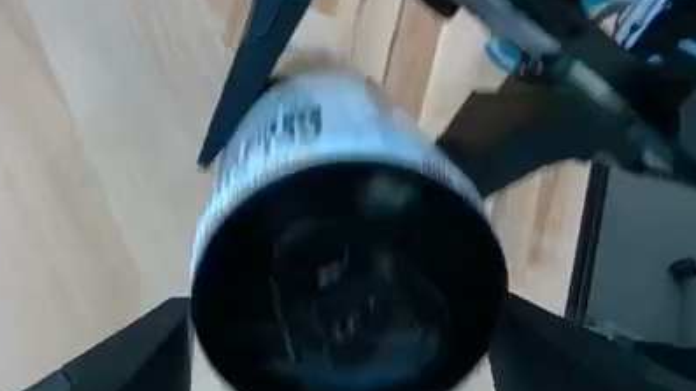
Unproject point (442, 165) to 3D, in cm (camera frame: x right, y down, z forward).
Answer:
(1.6, -0.5, 10.1)

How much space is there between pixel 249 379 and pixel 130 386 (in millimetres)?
33

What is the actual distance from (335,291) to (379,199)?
0.02 meters

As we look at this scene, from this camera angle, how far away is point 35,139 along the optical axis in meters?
0.27

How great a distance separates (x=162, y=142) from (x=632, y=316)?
1584mm

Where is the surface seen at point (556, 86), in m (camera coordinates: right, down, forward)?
(0.056, -0.029, 0.162)

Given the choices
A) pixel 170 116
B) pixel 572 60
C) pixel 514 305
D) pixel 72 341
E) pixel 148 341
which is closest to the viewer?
pixel 148 341

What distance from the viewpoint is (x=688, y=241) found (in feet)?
5.55

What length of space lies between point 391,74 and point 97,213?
0.32 meters

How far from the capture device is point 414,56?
0.53 m

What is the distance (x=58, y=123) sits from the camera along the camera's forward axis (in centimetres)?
27.5

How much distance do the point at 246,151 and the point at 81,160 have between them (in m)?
0.20

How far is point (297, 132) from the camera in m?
0.11

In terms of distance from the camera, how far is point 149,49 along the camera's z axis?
29.9cm

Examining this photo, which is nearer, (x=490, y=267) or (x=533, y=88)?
(x=490, y=267)

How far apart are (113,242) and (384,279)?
215mm

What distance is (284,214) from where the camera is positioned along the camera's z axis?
96mm

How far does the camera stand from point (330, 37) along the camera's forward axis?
505mm

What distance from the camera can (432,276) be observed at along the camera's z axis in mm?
99

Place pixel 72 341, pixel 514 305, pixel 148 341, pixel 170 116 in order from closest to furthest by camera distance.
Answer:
1. pixel 148 341
2. pixel 514 305
3. pixel 72 341
4. pixel 170 116

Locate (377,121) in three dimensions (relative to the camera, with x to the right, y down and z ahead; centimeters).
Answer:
(0.5, -1.4, 11.0)

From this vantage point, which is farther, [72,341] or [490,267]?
[72,341]

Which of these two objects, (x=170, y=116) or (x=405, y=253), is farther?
(x=170, y=116)
